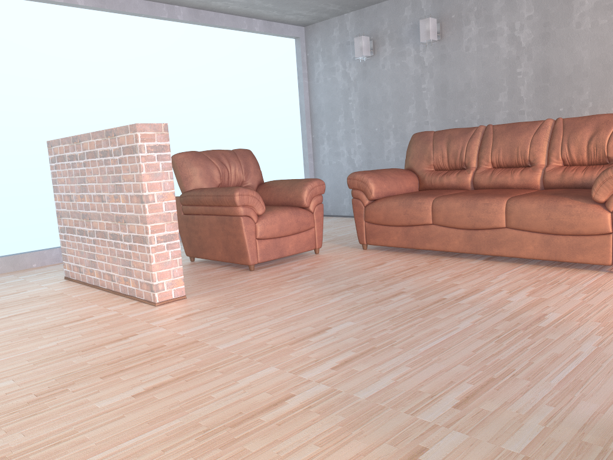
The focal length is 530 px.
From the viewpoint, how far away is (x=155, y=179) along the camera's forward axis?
3074 mm

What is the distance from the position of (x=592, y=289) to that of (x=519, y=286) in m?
0.36

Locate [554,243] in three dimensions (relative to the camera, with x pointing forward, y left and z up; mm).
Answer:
(3315, -1549, -84)

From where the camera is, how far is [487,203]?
359 cm

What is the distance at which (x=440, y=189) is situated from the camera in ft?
14.8

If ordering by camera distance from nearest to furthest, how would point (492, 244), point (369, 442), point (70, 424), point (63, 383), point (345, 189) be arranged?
point (369, 442) < point (70, 424) < point (63, 383) < point (492, 244) < point (345, 189)

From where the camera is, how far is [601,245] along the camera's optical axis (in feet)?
10.2

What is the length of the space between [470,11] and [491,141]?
1779mm

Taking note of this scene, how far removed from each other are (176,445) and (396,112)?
513cm

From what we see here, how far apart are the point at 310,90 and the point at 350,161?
1132mm

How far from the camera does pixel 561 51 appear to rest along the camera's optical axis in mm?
4738

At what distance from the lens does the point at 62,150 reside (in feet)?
12.4

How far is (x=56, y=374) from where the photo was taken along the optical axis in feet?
7.09

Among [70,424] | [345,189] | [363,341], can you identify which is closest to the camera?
[70,424]

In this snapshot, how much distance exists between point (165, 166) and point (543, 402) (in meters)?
2.33

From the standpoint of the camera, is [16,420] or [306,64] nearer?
[16,420]

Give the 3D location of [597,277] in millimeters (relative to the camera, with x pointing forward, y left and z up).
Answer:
(3077, -1688, -272)

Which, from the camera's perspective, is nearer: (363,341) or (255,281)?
(363,341)

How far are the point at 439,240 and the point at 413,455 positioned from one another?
2632 mm

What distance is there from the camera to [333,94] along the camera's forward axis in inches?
264

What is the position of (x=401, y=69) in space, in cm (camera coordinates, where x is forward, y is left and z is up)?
(594, -106, 180)

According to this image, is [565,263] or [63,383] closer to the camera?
[63,383]

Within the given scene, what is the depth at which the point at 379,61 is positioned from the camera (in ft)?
20.1
